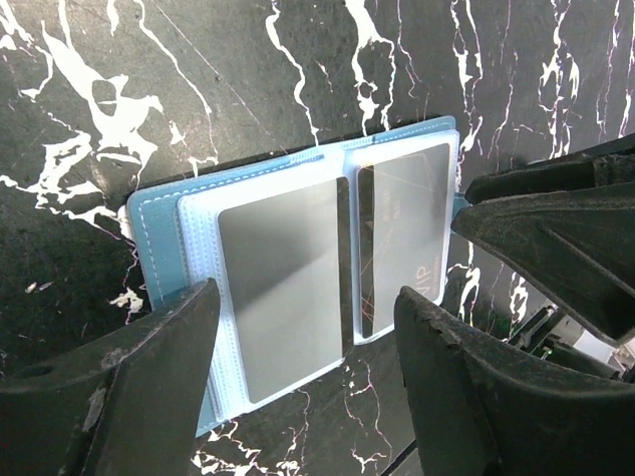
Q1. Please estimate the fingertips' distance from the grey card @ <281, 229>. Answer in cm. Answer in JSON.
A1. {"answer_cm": 2.4}

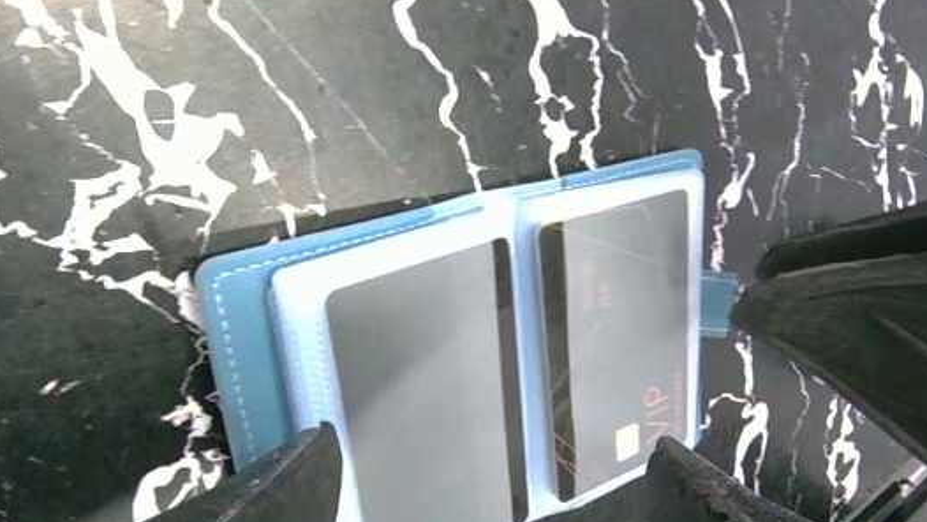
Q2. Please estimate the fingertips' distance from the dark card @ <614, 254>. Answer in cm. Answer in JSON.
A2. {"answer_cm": 8.4}

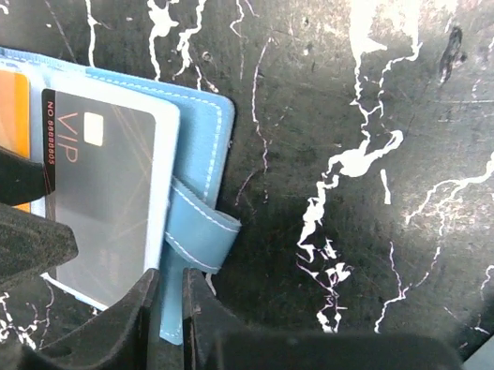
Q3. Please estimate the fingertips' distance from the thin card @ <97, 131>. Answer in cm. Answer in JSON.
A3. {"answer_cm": 6.0}

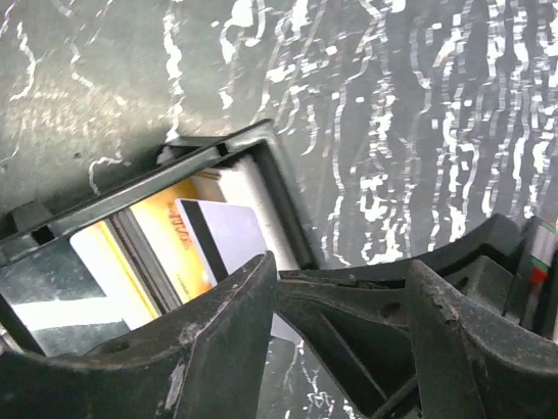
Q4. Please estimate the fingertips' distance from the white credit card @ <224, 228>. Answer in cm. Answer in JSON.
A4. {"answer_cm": 8.6}

